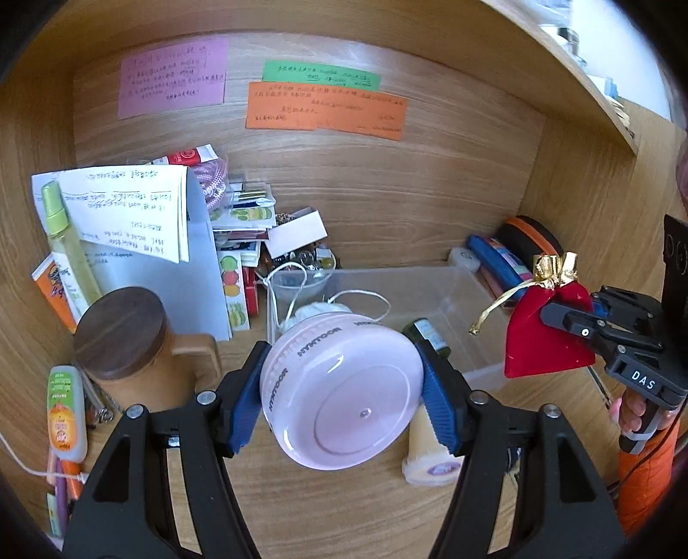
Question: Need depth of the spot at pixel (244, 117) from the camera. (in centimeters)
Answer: about 25.9 cm

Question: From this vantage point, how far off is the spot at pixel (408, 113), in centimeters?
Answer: about 30.7 cm

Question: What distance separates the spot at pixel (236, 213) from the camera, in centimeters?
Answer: about 24.6 cm

